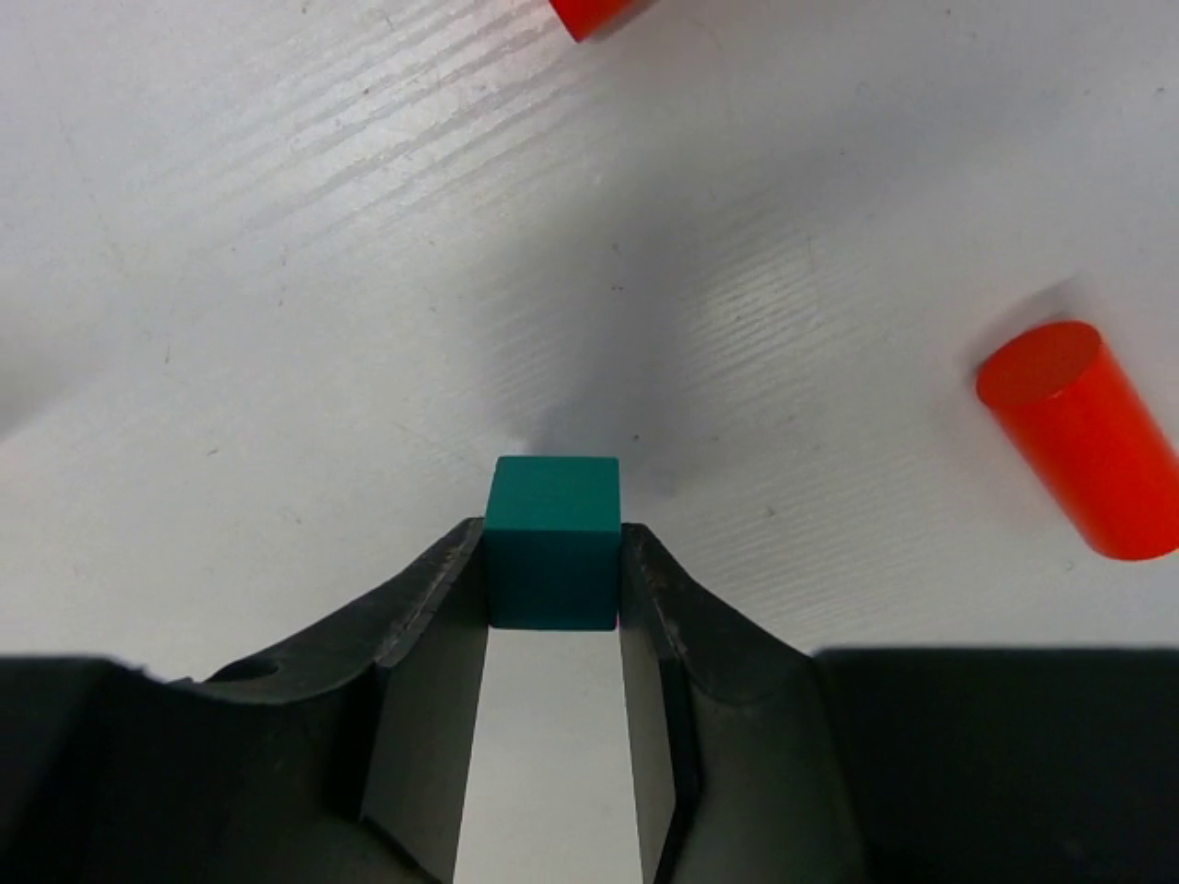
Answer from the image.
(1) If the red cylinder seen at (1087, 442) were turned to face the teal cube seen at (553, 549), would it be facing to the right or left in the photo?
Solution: Left
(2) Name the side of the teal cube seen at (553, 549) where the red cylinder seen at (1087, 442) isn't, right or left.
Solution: Left
